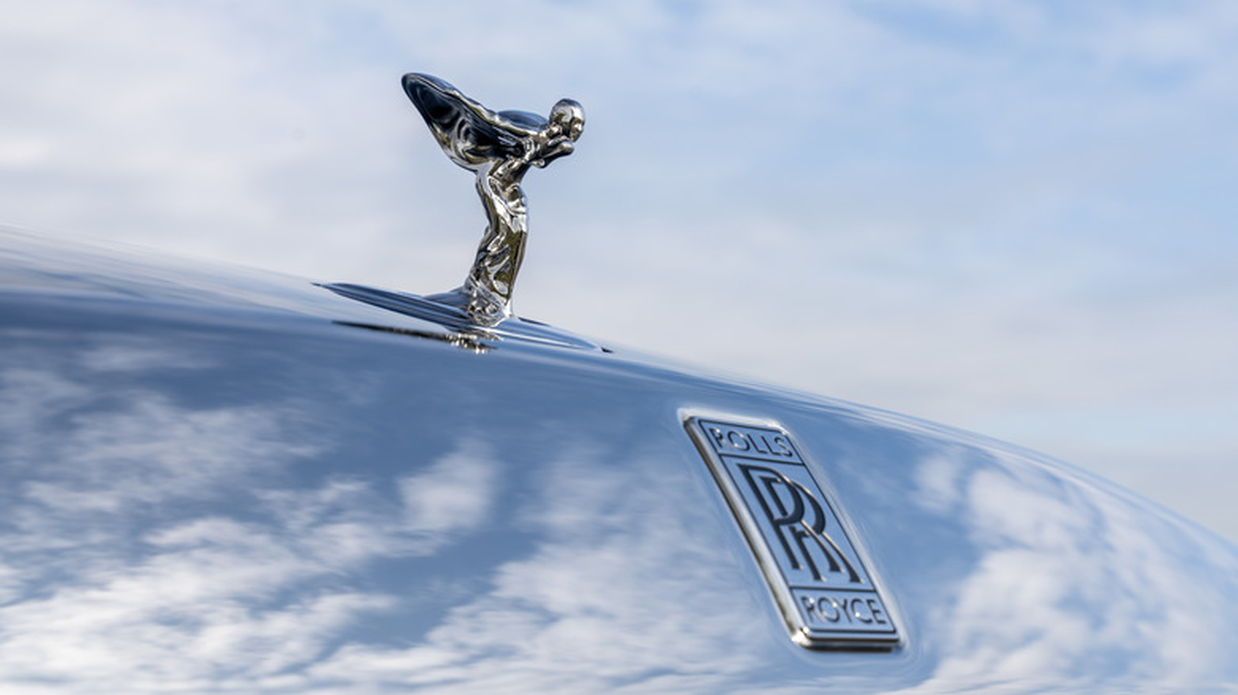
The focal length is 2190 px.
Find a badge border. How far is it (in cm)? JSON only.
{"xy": [765, 549], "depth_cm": 70.2}
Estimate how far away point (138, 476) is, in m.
0.60
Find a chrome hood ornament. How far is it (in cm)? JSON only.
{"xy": [495, 181], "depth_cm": 84.4}
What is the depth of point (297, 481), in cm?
62.1
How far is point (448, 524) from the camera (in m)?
0.64
